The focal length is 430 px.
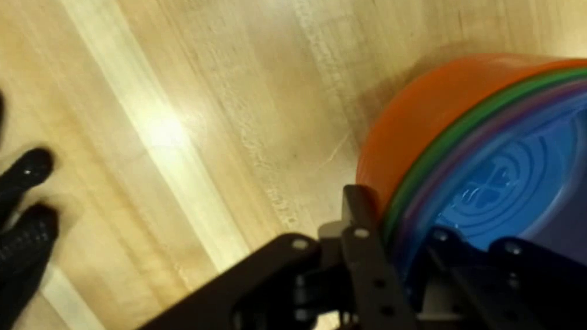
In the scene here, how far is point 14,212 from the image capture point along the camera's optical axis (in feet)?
0.863

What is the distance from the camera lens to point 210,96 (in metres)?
0.220

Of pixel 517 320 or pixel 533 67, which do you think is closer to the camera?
pixel 517 320

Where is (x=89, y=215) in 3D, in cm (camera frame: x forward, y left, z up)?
(26.7, 12.6, -3.1)

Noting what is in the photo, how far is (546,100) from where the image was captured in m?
0.121

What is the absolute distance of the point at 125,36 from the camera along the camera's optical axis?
21.3 centimetres

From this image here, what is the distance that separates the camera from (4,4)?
0.216 meters

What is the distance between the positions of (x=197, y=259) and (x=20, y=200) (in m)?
0.114

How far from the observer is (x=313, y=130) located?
0.220 m

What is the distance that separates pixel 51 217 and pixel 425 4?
0.234 meters

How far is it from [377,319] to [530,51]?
15.9 cm

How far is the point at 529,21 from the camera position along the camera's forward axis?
0.183 meters

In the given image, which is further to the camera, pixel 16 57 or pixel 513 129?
pixel 16 57

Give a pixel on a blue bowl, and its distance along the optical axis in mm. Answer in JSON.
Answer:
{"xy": [486, 192], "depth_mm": 191}

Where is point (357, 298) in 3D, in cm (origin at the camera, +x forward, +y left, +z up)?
(9.0, -1.4, -2.9)

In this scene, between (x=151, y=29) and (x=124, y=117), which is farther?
(x=124, y=117)

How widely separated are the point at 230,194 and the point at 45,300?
172 millimetres

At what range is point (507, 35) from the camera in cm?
18.7
